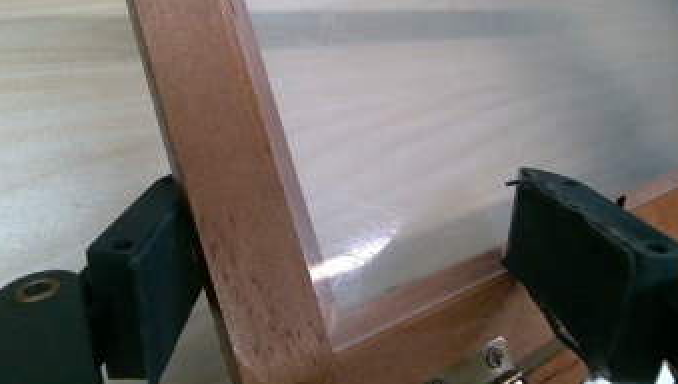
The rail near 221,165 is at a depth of 0.08 m.
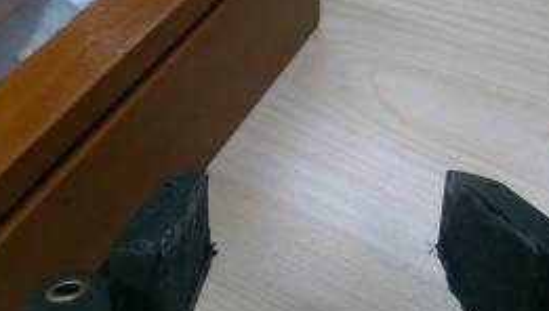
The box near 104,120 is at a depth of 0.12 m.
